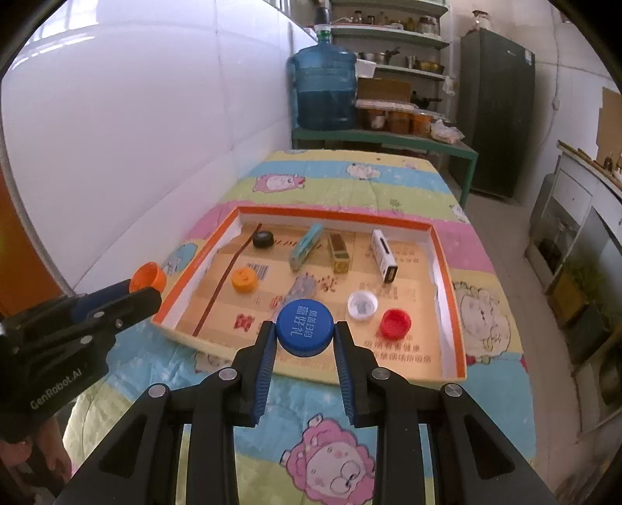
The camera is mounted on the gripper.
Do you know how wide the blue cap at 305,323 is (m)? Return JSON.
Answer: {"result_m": 0.028}
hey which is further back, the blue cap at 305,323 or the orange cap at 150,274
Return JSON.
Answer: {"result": "orange cap"}
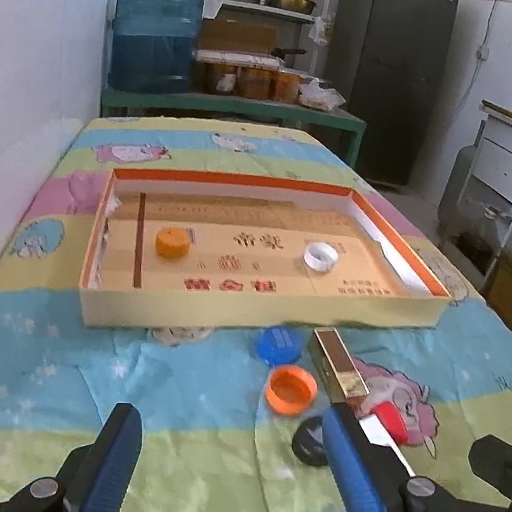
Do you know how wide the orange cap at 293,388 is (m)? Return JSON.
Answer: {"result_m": 0.031}
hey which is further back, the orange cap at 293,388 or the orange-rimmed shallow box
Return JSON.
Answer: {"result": "orange-rimmed shallow box"}
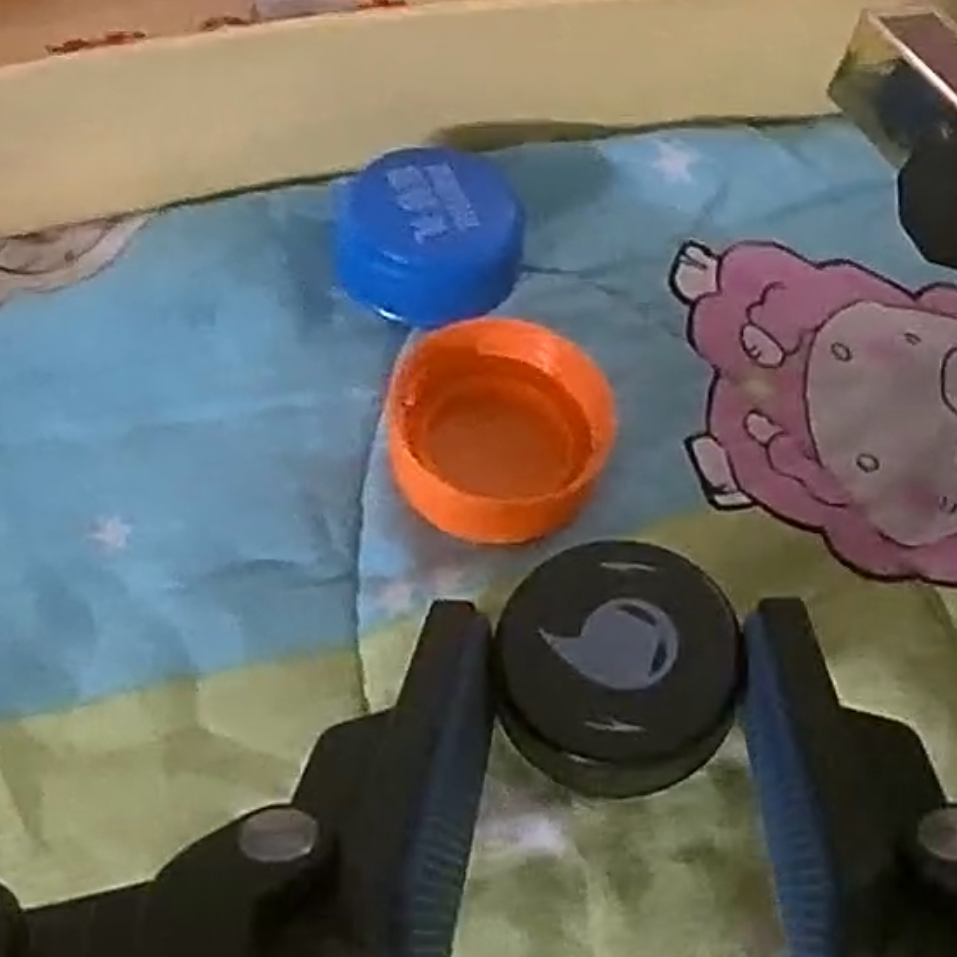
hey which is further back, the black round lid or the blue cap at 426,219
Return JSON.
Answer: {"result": "blue cap"}
